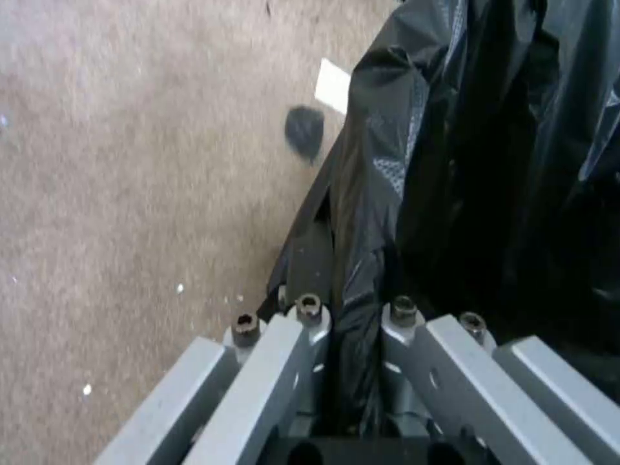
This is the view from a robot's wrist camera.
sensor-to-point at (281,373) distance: 77 millimeters
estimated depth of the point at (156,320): 325 millimeters
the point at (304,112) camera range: 412 millimeters
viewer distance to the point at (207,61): 383 millimeters
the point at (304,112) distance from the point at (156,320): 255 millimeters
